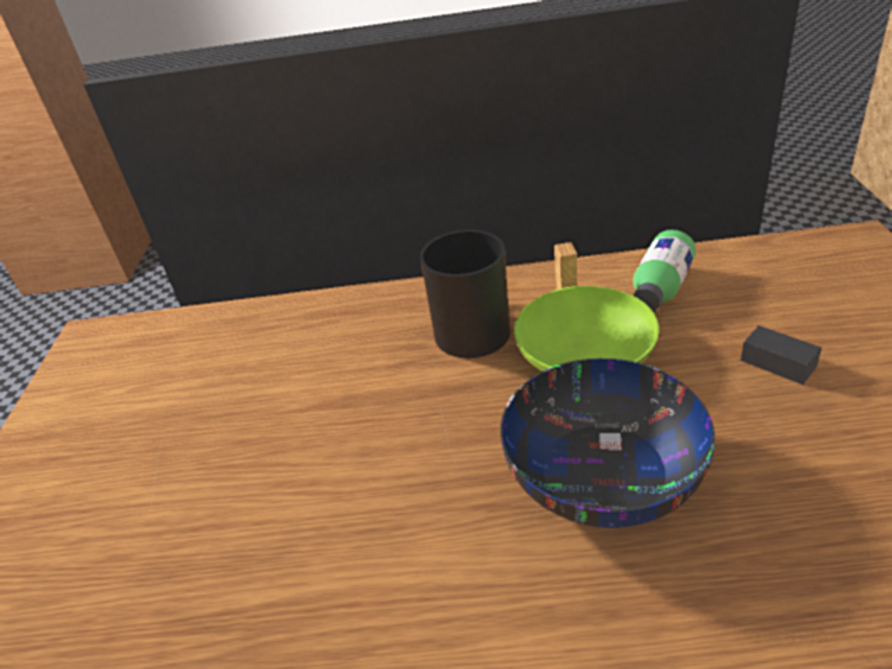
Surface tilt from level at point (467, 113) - 90 deg
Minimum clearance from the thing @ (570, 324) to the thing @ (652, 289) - 0.010 meters
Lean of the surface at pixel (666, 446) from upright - 53 deg
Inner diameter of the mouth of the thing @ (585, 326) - 0.140 meters
